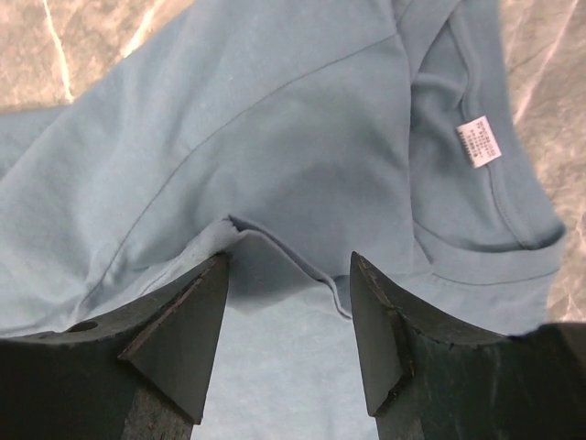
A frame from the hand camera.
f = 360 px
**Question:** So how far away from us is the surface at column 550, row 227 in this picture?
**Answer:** 23.2 centimetres

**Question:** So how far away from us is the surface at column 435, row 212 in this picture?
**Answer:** 22.2 centimetres

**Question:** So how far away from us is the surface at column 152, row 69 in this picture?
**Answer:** 18.1 centimetres

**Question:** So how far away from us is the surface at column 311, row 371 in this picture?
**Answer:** 25.2 centimetres

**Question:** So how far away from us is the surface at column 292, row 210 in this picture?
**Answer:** 20.6 centimetres

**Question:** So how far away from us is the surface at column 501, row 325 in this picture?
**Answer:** 24.9 centimetres

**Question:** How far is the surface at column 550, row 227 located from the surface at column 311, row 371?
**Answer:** 18.6 centimetres

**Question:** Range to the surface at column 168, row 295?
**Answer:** 9.7 centimetres

